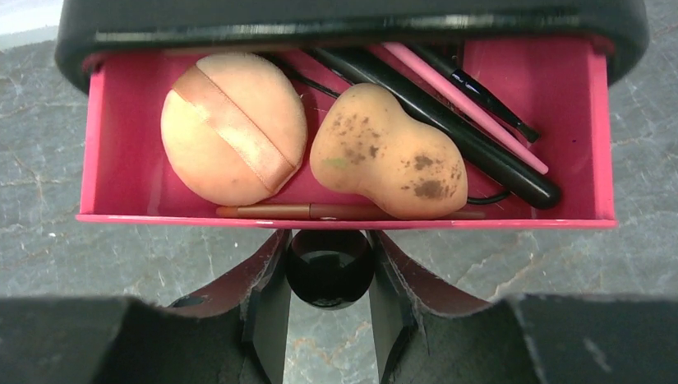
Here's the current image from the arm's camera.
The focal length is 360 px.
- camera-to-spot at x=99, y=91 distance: 0.121 meters
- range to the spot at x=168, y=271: 0.277 meters
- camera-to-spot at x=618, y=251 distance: 0.250 meters
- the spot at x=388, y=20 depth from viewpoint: 0.099 meters
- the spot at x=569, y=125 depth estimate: 0.113 meters
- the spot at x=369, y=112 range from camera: 0.110 meters
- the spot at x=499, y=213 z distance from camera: 0.127 meters
